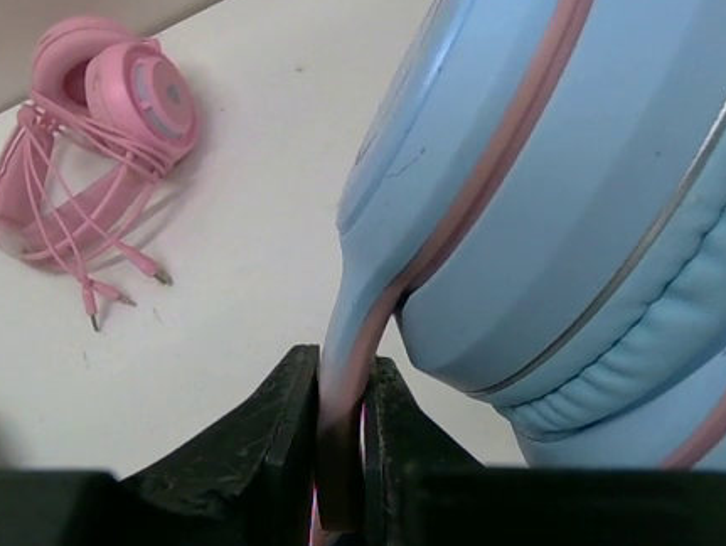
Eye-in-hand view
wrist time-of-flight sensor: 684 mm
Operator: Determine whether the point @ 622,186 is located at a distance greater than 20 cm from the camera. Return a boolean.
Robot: False
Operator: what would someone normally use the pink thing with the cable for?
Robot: listening to audio
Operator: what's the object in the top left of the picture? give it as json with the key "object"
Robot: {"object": "pink headphones"}
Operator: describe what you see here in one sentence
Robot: a black gripper is holding a pair of light blue headphones with a pink stripe up close, while a pair of pink headphones with a bundled cable lies on a white surface behind.
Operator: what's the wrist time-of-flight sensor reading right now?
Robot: the wrist time-of-flight sensor reads 684 mm.
